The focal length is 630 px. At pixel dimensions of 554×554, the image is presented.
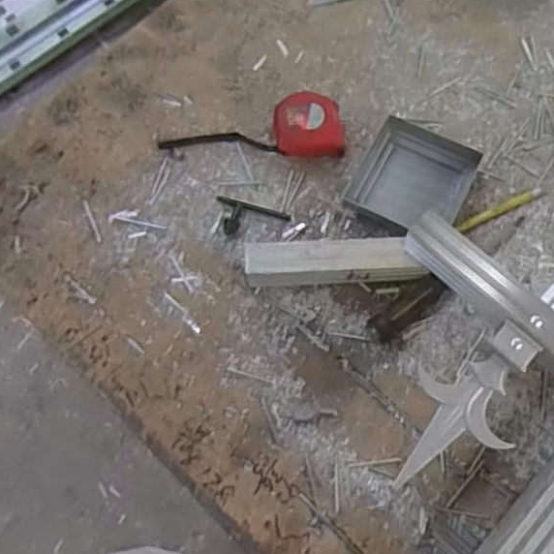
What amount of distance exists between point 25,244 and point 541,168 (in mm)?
496

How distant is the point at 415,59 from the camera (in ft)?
2.09

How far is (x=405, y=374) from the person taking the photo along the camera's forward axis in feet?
1.83

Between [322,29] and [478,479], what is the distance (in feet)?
1.53

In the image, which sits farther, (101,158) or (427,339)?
(101,158)

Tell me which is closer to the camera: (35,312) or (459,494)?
(459,494)

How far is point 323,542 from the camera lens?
523mm

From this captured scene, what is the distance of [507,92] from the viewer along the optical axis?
619mm

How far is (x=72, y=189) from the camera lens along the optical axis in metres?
0.61

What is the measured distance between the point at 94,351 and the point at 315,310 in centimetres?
19.6

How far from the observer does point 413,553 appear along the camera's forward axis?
51.8cm

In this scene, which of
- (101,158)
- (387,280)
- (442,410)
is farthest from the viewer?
(101,158)

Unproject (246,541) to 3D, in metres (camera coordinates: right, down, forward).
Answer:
(-0.023, 0.211, 0.531)

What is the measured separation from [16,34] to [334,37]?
0.87m

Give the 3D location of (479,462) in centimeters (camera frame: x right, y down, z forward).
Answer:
(17.1, 15.5, 53.3)

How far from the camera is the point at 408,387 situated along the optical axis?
1.823ft

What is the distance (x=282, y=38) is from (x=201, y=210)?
21.0 cm

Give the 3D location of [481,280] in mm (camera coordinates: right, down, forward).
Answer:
(168, 3, 507)

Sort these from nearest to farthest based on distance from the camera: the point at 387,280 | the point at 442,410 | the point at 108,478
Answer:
the point at 442,410 → the point at 387,280 → the point at 108,478

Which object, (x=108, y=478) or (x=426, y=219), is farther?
(x=108, y=478)

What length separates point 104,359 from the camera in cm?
57.2

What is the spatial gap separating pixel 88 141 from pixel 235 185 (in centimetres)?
15.1

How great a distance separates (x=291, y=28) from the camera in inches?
25.92
